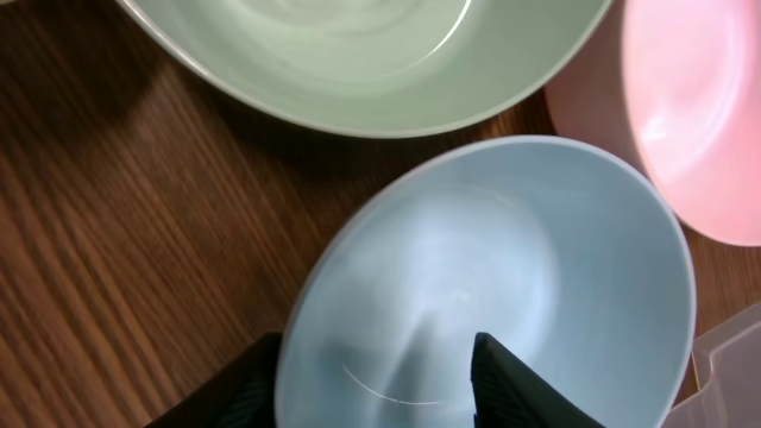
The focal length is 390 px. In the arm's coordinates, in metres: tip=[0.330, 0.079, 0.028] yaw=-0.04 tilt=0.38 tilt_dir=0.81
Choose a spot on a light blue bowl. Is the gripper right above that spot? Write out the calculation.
Light blue bowl: at (500, 262)
Where the gripper would land: (356, 309)
Gap right in the picture ≈ 0.051 m
Gap up in the picture ≈ 0.011 m
Picture right, in the arm's axes = (cos(yaw), sin(yaw)) = (cos(-0.04), sin(-0.04)) = (0.999, -0.040)
Picture up, in the arm's axes = (-sin(yaw), cos(yaw)) = (0.040, 0.999)
Move = gap right * picture right + gap up * picture up = 0.051 * (0.999, -0.040) + 0.011 * (0.040, 0.999) = (0.051, 0.009) m
Goal = tip + move = (0.330, 0.079) + (0.051, 0.009) = (0.381, 0.088) m
Length of the move = sqrt(0.051^2 + 0.009^2) = 0.052 m
Lined up (within 0.02 m)? 0.052 >= 0.02, so no
